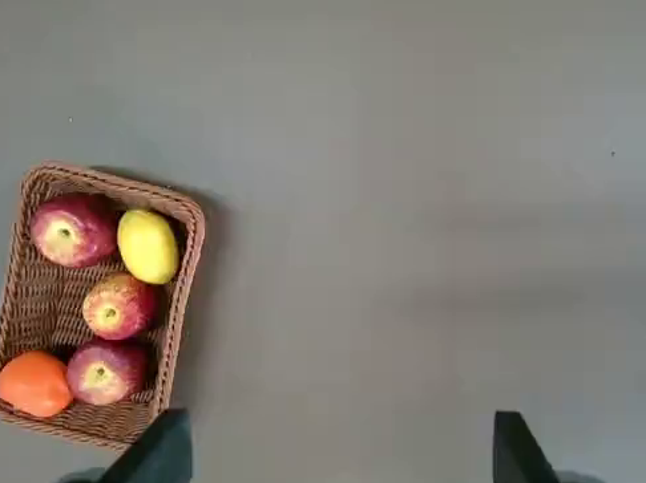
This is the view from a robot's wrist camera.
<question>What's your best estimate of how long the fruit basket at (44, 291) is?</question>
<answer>About 29.9 cm</answer>
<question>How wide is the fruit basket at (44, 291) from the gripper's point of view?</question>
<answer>About 19.5 cm</answer>
